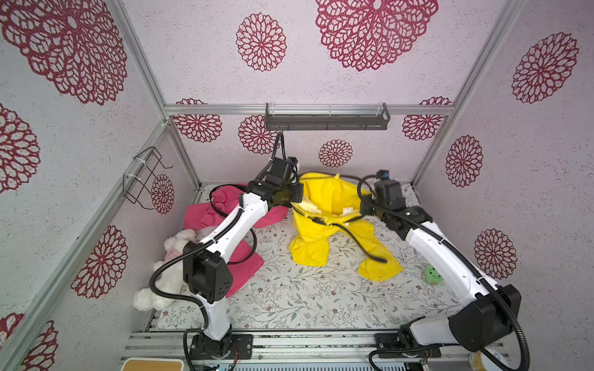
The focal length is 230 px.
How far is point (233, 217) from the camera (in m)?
0.529
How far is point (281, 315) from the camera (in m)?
0.819
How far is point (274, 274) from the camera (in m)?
0.917
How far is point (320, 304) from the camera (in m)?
0.844
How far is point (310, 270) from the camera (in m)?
0.928
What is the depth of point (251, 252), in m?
0.923
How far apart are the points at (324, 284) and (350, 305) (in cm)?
11.8
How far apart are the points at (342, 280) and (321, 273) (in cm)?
8.3
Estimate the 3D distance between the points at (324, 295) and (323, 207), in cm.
33.1
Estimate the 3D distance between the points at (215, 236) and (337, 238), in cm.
64.8
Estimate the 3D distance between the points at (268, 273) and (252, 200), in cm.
45.1
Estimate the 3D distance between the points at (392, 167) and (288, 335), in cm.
93.8
